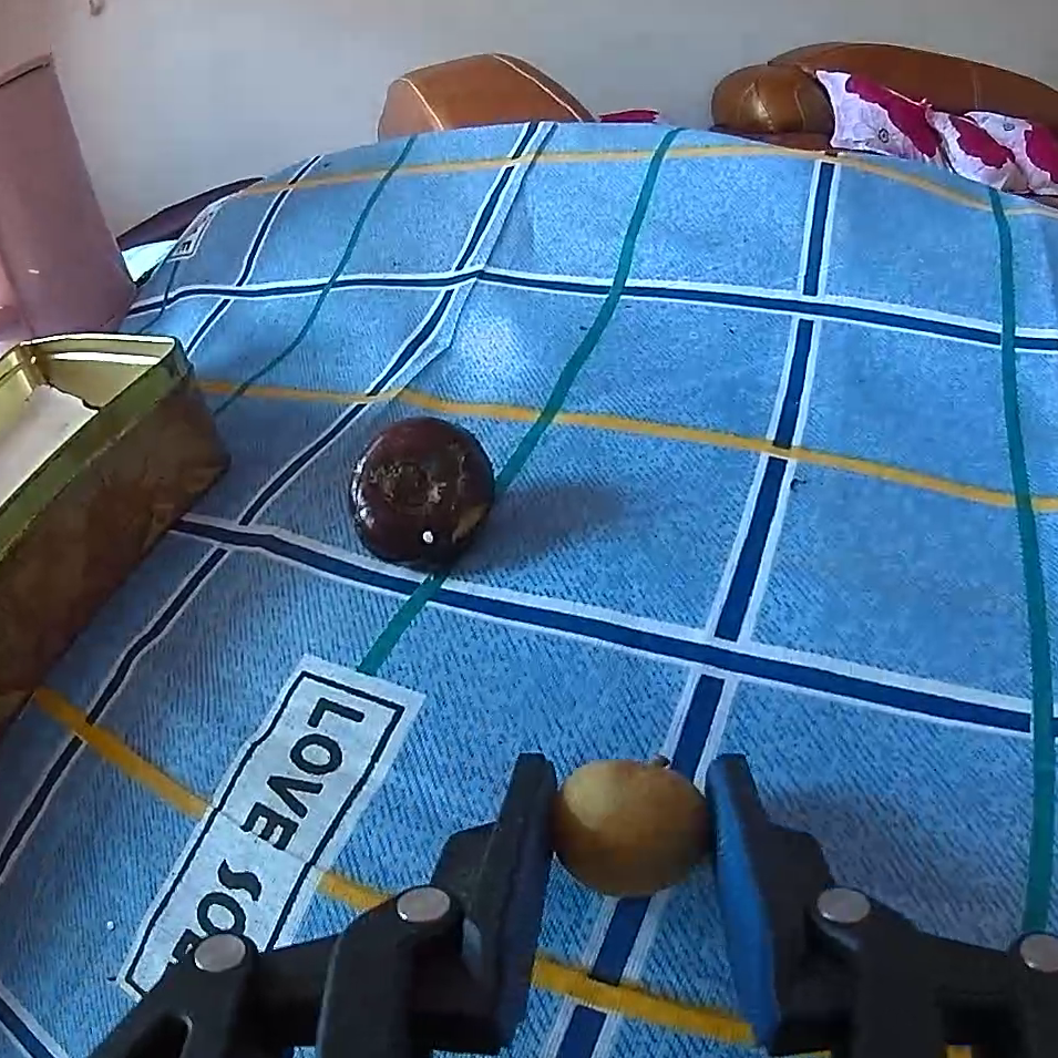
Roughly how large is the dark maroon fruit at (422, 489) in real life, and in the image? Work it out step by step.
Actual span ≈ 3.9 cm
Opposite edges: (406, 563), (438, 419)
Span in the image = √((438 - 406)² + (563 - 419)²) = 148 px
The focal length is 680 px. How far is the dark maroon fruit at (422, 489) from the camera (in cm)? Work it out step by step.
Depth = focal length · actual span / span in the image = 680 · 3.9 / 148 = 17.9 cm
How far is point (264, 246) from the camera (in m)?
0.314
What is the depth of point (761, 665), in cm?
15.1
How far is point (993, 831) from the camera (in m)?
0.119
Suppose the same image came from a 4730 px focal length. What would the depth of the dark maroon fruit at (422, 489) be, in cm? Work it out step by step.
Depth = focal length · actual span / span in the image = 4730 · 3.9 / 148 = 124.6 cm
